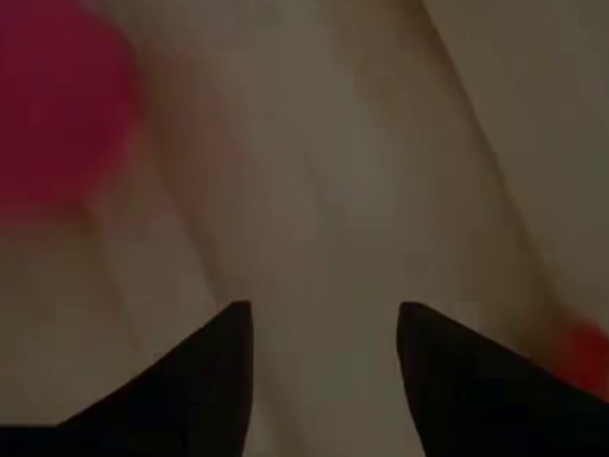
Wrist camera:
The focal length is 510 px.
The direct distance between the surface at [180, 240] and the surface at [417, 241] works out to 11.5 cm.
The surface at [349, 392] appears at a camera distance of 23.2 cm.
Taking depth into account, the surface at [285, 3] and the surface at [353, 171] are 8.5 cm apart.
